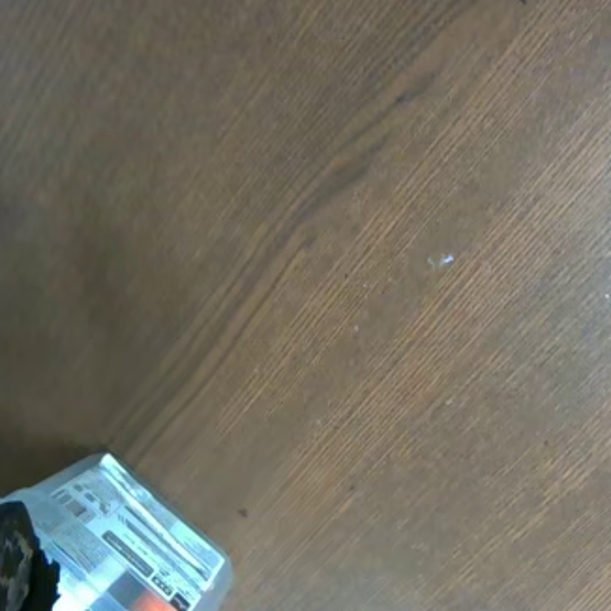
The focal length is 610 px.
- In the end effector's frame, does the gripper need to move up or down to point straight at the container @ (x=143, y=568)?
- down
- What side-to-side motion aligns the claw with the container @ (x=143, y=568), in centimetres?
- 9.1 centimetres left
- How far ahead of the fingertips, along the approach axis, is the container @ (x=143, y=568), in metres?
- 0.145 metres
